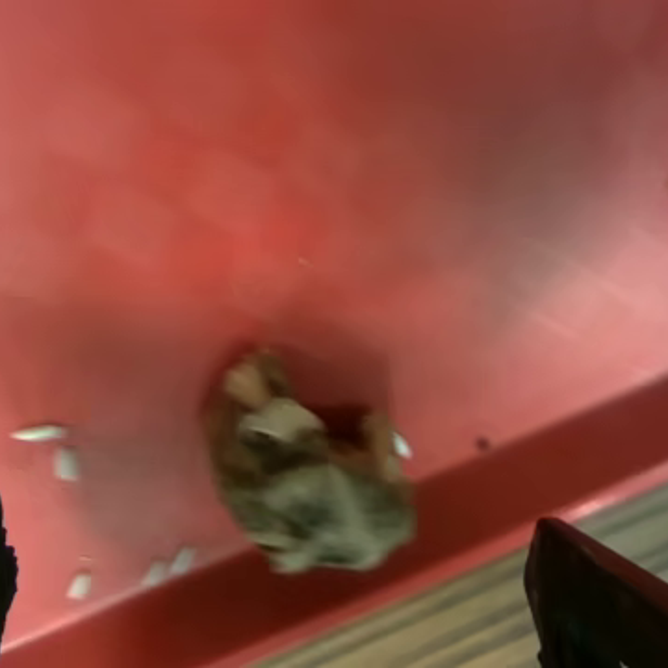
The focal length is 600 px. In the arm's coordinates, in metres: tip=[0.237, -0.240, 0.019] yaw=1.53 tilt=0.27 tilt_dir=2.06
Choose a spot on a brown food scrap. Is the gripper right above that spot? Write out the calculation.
Brown food scrap: pixel (307, 472)
Where the gripper would land: (251, 515)
Error right in the image ≈ 0.010 m
Error up in the image ≈ 0.008 m
Image right, in the arm's axes = (cos(yaw), sin(yaw)) = (cos(1.53), sin(1.53)) = (0.041, 0.999)
Image up, in the arm's axes = (-sin(yaw), cos(yaw)) = (-0.999, 0.041)
Move = error right × image right + error up × image up = 0.010 × (0.041, 0.999) + 0.008 × (-0.999, 0.041) = (-0.008, 0.010) m
New position = tip + move = (0.237, -0.240) + (-0.008, 0.010) = (0.229, -0.230) m
Length of the move = √((-0.008)² + 0.010²) = 0.013 m
Lined up (within 0.02 m)? 0.013 < 0.02, so yes
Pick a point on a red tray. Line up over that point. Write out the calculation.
Red tray: pixel (47, 205)
Where the gripper would land: (251, 515)
Error right in the image ≈ -0.030 m
Error up in the image ≈ 0.051 m
Image right, in the arm's axes = (cos(yaw), sin(yaw)) = (cos(1.53), sin(1.53)) = (0.041, 0.999)
Image up, in the arm's axes = (-sin(yaw), cos(yaw)) = (-0.999, 0.041)
Move = error right × image right + error up × image up = -0.030 × (0.041, 0.999) + 0.051 × (-0.999, 0.041) = (-0.052, -0.028) m
New position = tip + move = (0.237, -0.240) + (-0.052, -0.028) = (0.185, -0.268) m
Length of the move = √((-0.052)² + (-0.028)²) = 0.059 m
Lined up already (within 0.02 m)? 0.059 ≥ 0.02, so no
